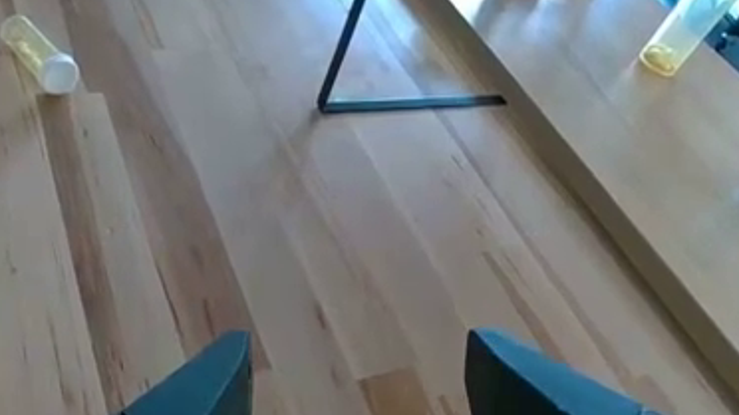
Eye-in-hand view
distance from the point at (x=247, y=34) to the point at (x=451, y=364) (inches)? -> About 12.9 inches, straight-line.
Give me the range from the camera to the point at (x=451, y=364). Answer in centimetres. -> Roughly 39.2 centimetres from the viewpoint.
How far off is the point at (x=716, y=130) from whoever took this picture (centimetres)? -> It's roughly 38.0 centimetres from the lens.
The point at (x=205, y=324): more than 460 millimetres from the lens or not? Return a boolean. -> False
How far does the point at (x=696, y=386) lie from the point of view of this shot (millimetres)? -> Somewhere near 458 millimetres.
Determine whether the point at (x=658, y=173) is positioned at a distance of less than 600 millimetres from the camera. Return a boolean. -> True
